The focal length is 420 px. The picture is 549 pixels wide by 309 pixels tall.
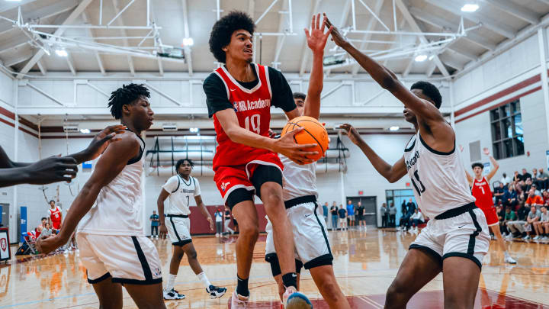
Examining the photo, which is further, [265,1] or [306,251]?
[265,1]

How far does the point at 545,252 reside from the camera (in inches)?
422

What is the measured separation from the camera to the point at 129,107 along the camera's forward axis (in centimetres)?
348

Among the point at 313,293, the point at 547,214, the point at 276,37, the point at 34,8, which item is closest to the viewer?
the point at 313,293

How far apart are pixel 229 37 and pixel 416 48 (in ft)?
58.9

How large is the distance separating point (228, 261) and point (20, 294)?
16.5ft

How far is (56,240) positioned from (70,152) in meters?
24.1

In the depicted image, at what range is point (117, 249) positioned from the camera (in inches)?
118

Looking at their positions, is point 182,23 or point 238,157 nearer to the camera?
point 238,157

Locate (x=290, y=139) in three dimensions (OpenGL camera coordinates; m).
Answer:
(0.10, 0.09, -2.61)

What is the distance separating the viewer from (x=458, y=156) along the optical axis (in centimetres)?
358

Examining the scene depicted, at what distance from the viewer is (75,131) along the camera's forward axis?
2381cm

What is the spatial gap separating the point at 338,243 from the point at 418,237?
40.3 ft

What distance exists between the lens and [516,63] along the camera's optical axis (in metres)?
19.4

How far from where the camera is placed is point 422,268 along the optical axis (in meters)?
3.37

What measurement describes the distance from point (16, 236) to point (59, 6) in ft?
36.6

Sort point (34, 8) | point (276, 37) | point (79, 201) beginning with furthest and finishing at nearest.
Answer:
1. point (276, 37)
2. point (34, 8)
3. point (79, 201)

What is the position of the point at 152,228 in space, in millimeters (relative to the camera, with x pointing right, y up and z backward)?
(-6787, -4128, -23703)

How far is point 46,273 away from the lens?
953cm

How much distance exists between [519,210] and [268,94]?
15.2 meters

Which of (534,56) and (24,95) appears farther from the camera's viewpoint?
(24,95)

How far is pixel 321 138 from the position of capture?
2.75 m

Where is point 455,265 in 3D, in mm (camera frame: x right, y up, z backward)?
(1304, -802, -3059)
